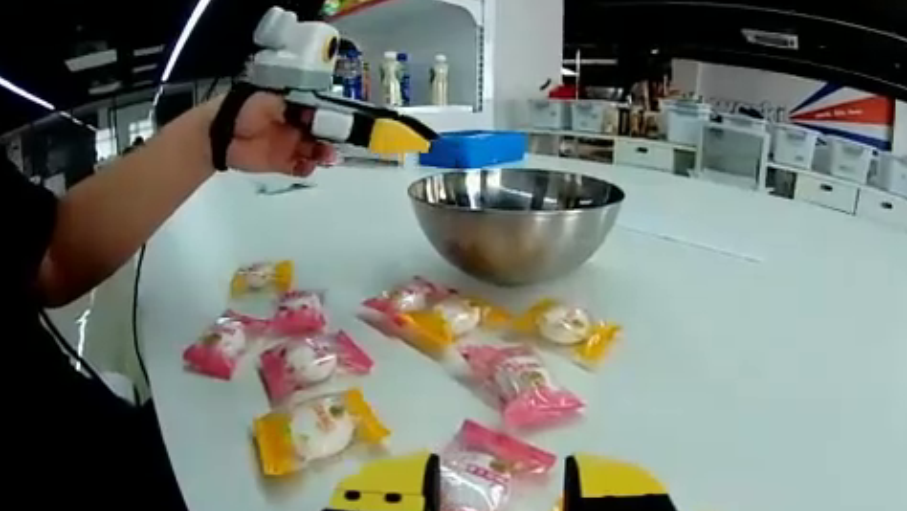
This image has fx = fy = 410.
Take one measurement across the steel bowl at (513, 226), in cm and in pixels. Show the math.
Real span ≈ 15.7 cm
Edges: (421, 226), (611, 226)
Span in the image = 611 − 421 = 190 px
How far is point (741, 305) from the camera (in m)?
0.338
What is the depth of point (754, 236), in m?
0.544
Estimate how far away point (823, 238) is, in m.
0.554
